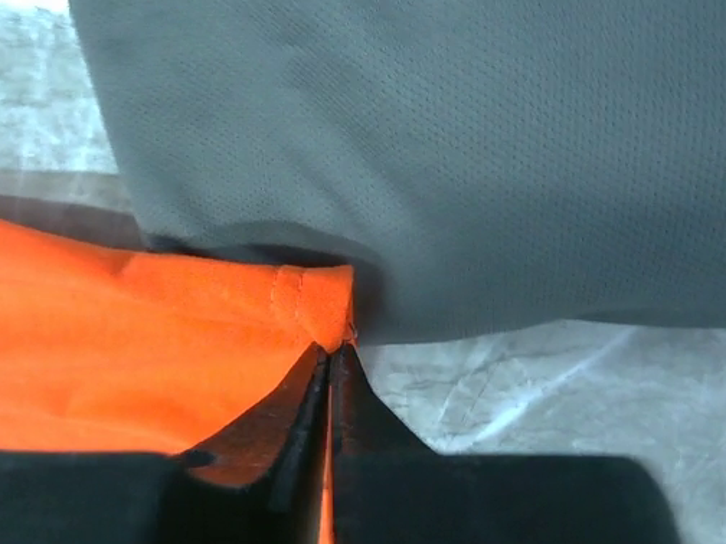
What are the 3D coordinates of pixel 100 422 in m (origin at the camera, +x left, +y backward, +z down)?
(0.086, -0.182, 0.049)

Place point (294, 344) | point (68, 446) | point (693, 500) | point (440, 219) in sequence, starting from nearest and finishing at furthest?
point (440, 219)
point (294, 344)
point (693, 500)
point (68, 446)

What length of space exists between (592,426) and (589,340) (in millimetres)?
30

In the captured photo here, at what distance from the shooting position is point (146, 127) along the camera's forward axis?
0.452ft

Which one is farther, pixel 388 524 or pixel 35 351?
pixel 35 351

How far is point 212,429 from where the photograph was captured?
0.564 feet

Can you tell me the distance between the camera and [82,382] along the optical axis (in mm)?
176

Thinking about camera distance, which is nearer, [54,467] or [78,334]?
[54,467]

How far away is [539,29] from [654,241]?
0.048 m

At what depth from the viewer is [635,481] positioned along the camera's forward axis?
1.32 inches

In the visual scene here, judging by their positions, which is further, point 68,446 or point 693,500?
point 68,446

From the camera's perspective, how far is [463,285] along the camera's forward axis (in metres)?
0.132

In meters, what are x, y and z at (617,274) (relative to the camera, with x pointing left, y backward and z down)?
(-0.054, -0.121, 0.001)

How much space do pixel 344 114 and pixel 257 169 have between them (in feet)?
0.088

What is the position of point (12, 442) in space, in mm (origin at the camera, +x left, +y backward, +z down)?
(130, -204, 63)

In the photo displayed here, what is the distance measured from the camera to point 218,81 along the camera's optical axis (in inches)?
4.99

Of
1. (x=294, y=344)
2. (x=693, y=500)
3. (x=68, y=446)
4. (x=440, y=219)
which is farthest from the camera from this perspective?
(x=68, y=446)

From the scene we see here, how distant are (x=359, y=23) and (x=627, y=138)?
56 mm

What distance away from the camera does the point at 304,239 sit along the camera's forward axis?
14.0cm

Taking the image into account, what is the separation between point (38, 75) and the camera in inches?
5.99

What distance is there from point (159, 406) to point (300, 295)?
7.1cm

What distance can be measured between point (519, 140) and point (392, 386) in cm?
9.0

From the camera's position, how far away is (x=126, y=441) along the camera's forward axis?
18.4 cm
